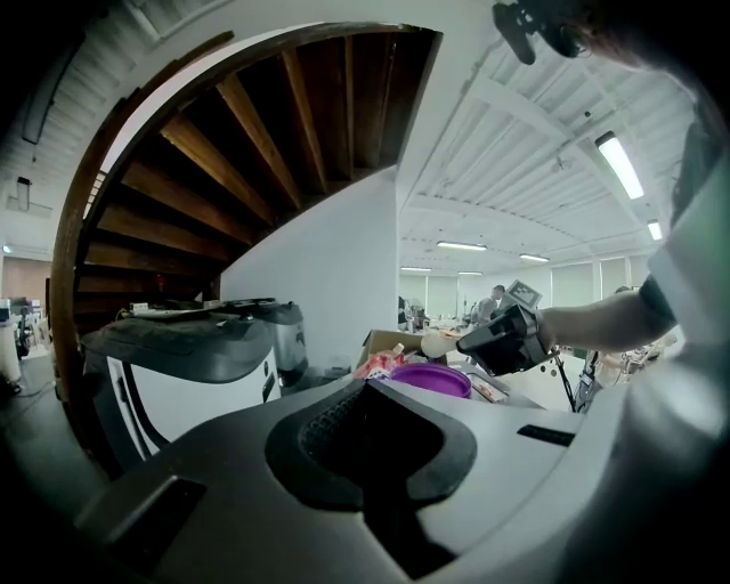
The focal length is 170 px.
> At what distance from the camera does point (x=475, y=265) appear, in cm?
425.8cm
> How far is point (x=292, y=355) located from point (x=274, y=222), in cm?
116.9cm
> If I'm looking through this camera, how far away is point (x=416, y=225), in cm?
309.2cm
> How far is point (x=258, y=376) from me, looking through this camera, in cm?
44.2cm
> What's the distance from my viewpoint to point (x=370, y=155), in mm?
1285mm
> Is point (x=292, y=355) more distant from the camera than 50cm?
yes
